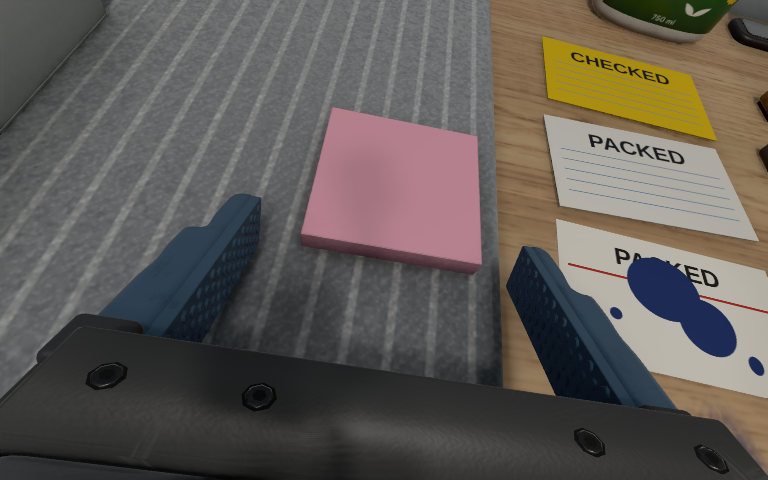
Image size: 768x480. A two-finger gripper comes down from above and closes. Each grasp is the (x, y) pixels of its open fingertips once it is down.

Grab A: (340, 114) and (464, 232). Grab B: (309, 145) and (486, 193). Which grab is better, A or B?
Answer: B

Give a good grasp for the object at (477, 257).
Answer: [[301, 171], [487, 206]]

